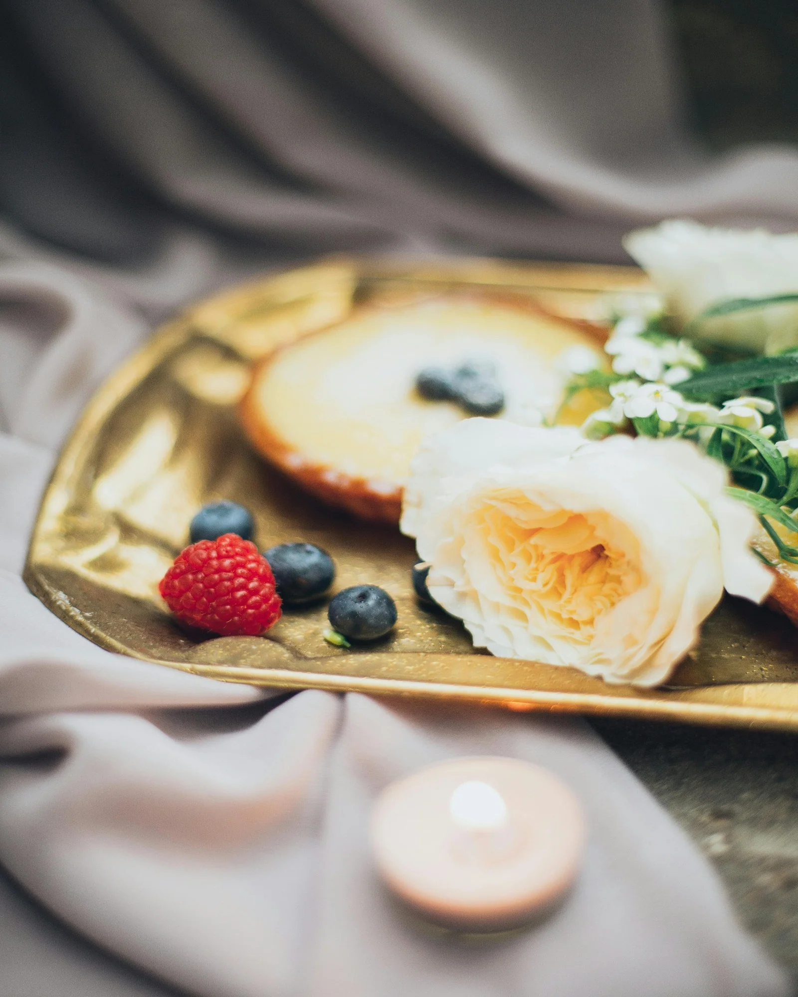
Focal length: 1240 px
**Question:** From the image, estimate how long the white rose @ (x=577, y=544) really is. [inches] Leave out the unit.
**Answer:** 2.8

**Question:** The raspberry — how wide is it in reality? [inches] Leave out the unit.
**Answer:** 0.8

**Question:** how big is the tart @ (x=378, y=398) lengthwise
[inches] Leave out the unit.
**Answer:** 3.7

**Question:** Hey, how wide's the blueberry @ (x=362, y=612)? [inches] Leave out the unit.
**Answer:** 0.6

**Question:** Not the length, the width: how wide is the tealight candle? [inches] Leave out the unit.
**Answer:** 1.4

